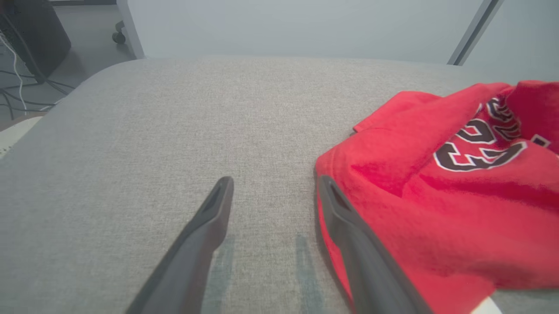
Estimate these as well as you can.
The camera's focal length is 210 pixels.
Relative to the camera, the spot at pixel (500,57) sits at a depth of 668 millimetres.
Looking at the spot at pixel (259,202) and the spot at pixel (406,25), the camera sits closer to the spot at pixel (259,202).
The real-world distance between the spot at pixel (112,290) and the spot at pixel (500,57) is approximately 1090 millimetres.
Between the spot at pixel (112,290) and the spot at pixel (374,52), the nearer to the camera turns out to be the spot at pixel (112,290).
